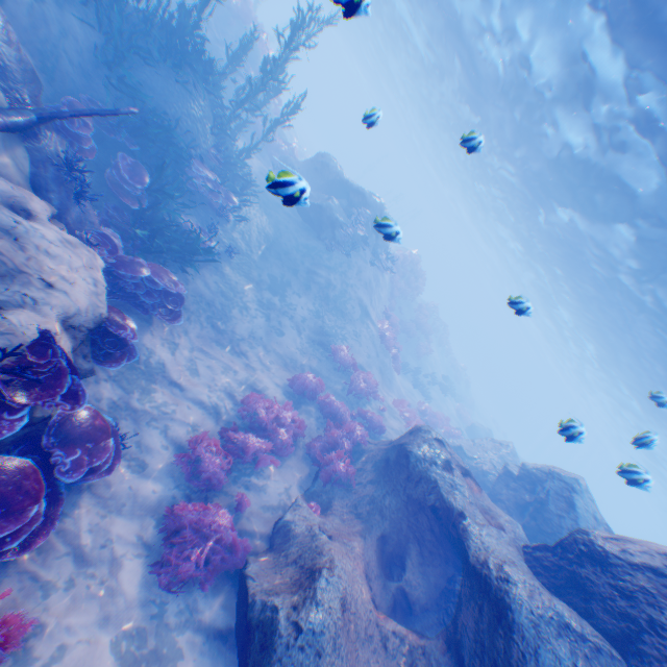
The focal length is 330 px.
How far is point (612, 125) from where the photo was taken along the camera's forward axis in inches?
464

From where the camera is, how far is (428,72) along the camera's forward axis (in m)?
25.9

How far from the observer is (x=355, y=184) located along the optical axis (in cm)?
1980

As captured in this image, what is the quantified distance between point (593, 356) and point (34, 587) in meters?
39.9

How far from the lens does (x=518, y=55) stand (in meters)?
14.3

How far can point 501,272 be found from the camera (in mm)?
49688

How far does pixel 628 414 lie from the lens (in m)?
32.7

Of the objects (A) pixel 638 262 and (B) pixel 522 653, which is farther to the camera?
(A) pixel 638 262

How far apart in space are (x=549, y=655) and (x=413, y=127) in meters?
51.9

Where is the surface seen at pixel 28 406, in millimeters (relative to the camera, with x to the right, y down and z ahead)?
(-3610, 870, 3949)

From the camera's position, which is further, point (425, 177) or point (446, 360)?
point (425, 177)

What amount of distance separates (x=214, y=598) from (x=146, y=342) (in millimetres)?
5809

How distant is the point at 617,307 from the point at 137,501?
25892 millimetres

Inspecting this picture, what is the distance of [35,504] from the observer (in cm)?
418

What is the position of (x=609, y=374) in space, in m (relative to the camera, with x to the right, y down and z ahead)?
(25.40, 3.79, 30.73)

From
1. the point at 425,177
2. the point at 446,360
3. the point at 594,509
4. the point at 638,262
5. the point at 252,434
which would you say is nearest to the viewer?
the point at 252,434

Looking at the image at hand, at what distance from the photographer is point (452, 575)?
7.97 meters

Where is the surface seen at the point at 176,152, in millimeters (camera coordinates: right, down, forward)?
(-5137, -5922, 10922)

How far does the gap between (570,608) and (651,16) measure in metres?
13.4

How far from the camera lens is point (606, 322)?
77.6 feet

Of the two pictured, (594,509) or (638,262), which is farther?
(638,262)

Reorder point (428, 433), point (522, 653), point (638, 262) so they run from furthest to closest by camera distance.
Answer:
point (638, 262)
point (428, 433)
point (522, 653)

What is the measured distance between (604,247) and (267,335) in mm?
17920
